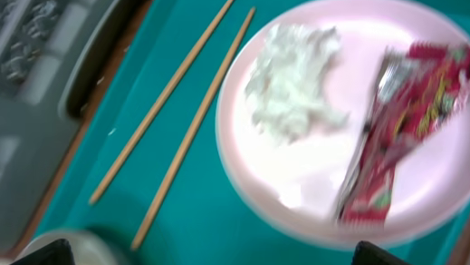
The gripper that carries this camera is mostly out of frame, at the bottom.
fingers -> the red snack wrapper at [436, 77]: lateral, vertical, depth? (Unit: centimeters)
Answer: Shift 14.0 cm to the right, 3.6 cm up and 11.3 cm forward.
